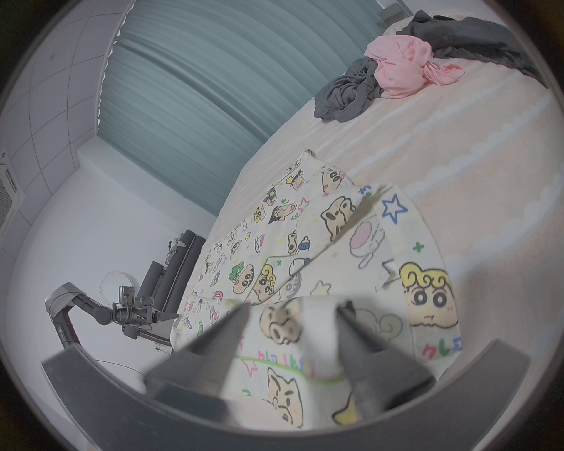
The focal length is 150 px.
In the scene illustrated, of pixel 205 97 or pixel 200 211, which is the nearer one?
pixel 205 97

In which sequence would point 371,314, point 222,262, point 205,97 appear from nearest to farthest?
point 371,314, point 222,262, point 205,97

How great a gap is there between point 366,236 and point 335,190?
0.066 metres

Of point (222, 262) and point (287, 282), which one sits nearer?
point (287, 282)

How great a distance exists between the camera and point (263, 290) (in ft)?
0.627

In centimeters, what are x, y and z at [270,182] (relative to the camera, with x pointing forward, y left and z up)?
(43.4, 3.1, 12.7)

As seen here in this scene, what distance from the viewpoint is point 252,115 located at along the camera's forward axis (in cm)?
128.2

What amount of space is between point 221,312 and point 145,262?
2.293 meters

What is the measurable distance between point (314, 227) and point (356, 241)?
5.0 cm

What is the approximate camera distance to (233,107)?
122.9cm

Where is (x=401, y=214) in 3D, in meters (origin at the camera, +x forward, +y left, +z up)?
(0.102, -0.097, 0.009)

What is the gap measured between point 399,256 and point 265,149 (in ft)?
3.321

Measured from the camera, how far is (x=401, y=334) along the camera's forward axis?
6.5 centimetres

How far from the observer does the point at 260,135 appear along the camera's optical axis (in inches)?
56.89

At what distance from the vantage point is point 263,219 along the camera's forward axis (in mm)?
323

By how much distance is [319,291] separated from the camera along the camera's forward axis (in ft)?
0.449

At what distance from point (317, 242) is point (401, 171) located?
118 millimetres

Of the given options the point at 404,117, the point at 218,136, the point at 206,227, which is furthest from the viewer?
the point at 206,227

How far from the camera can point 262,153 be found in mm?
938

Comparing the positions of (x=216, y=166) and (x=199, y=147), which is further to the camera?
(x=216, y=166)

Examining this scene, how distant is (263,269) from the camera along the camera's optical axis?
0.663 ft

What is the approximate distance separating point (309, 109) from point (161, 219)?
7.652ft

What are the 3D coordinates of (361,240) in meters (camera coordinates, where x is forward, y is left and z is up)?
(0.129, -0.073, -0.013)
